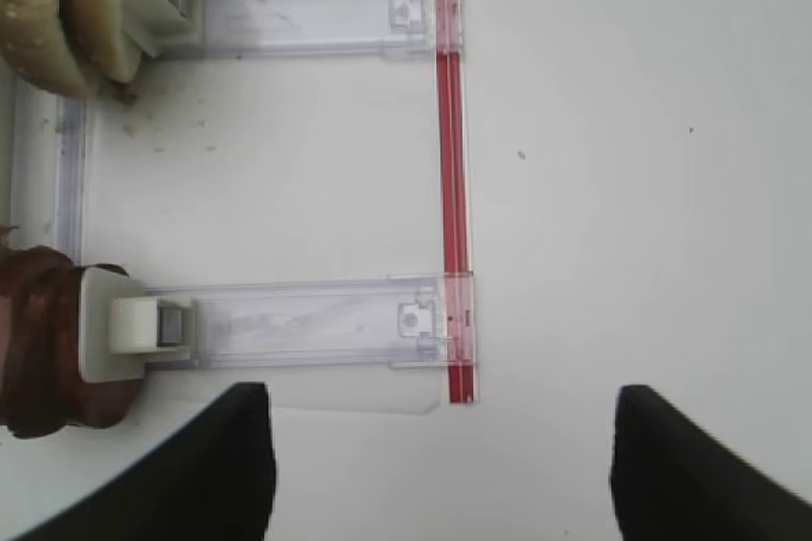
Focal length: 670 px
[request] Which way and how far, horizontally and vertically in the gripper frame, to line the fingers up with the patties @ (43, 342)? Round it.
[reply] left: 0.13 m, down: 0.04 m
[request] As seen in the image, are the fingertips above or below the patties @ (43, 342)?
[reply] below
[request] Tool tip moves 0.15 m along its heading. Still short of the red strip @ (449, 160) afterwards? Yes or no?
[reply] yes
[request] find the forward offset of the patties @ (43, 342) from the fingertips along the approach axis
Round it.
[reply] 0.10 m
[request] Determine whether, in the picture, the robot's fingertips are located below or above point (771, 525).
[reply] above
